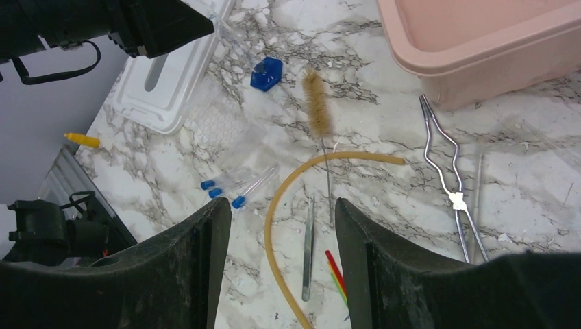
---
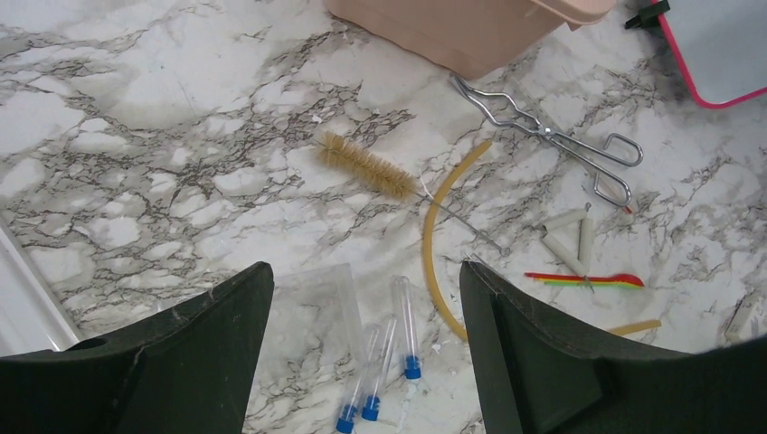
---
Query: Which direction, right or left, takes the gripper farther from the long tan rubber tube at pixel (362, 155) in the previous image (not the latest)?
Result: left
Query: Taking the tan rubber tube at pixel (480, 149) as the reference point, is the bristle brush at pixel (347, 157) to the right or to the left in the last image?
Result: left
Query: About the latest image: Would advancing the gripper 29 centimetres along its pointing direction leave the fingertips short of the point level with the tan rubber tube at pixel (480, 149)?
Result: no
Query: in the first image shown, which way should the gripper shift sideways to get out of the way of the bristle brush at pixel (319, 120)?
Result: left
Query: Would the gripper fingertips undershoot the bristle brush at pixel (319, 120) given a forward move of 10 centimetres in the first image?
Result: yes
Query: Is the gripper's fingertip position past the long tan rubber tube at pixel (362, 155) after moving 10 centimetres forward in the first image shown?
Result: no
